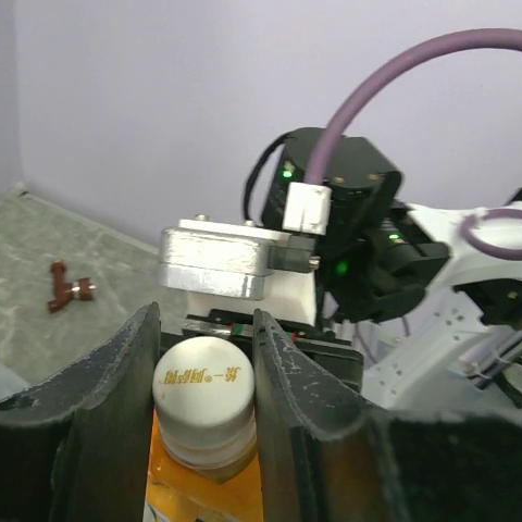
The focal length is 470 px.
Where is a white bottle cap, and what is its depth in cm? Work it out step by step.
Pixel: (202, 372)
Opposite edges: (202, 336), (205, 468)
Size in the image = sqrt((205 - 202)^2 + (468 - 336)^2) = 132 px
True size: about 4.0 cm
Depth = focal length * true size / size in the image = 470 * 4.0 / 132 = 14.2 cm
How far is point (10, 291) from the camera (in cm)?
77.8
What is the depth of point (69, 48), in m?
0.78
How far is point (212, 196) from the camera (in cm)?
87.3
